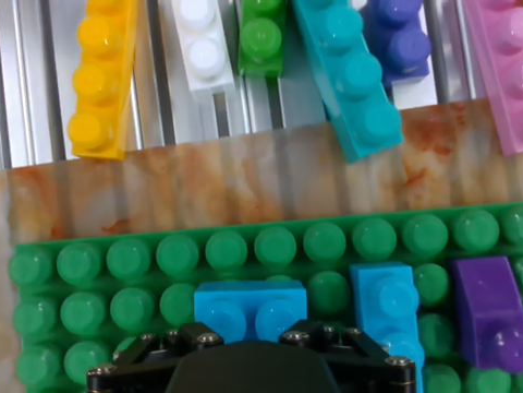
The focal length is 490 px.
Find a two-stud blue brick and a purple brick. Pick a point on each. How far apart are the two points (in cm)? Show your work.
Two-stud blue brick: pixel (386, 295), depth ~ 27.6 cm
Purple brick: pixel (497, 342), depth ~ 28.2 cm
Offset across the image ~ 7.0 cm
Depth offset = 28.2 - 27.6 = 0.6 cm
Straight-line distance = sqrt(offset across the image**2 + depth offset**2) = sqrt(7.0**2 + 0.6**2) = 7.0 cm
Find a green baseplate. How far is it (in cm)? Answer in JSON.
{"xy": [105, 287], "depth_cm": 32.9}
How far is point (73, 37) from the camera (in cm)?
36.6
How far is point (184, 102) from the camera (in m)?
0.363
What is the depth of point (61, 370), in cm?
32.3
